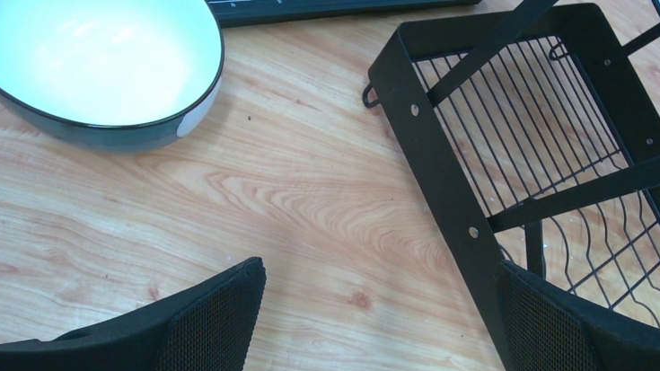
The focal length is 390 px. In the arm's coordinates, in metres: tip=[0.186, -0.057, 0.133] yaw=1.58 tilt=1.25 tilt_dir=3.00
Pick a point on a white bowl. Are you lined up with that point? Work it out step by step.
White bowl: at (107, 66)
Spot straight below the gripper: (295, 304)
Offset right in the picture ~ -0.131 m
Offset up in the picture ~ 0.123 m
Picture right, in the arm's axes = (cos(yaw), sin(yaw)) = (cos(1.58), sin(1.58)) = (-0.009, 1.000)
Picture up, in the arm's axes = (-sin(yaw), cos(yaw)) = (-1.000, -0.009)
Move = offset right * picture right + offset up * picture up = -0.131 * (-0.009, 1.000) + 0.123 * (-1.000, -0.009) = (-0.122, -0.132) m
Target = tip + move = (0.186, -0.057) + (-0.122, -0.132) = (0.064, -0.189) m
Distance to move = sqrt((-0.122)**2 + (-0.132)**2) = 0.180 m
Lined up (within 0.02 m)? 0.180 >= 0.02, so no
